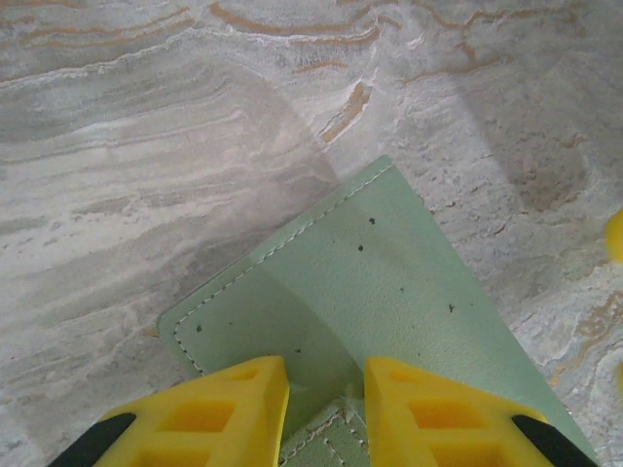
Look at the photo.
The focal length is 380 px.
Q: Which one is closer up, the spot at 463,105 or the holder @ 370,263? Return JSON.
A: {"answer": "holder @ 370,263"}
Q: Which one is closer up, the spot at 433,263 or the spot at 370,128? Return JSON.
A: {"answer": "spot at 433,263"}
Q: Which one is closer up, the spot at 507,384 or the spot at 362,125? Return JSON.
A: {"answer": "spot at 507,384"}
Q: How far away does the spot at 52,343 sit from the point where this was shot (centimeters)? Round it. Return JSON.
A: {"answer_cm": 10}
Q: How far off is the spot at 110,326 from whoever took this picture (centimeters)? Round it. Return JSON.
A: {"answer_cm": 10}
